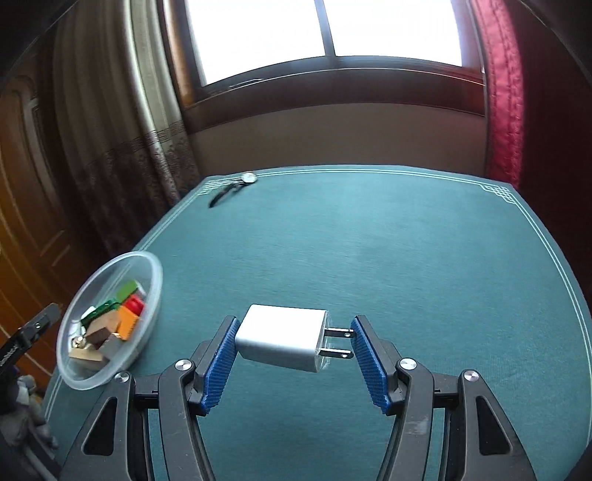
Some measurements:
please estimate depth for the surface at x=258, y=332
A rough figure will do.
104 mm.
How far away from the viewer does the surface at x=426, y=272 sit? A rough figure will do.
218 mm.
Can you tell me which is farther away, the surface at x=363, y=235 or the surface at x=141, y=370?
The surface at x=363, y=235.
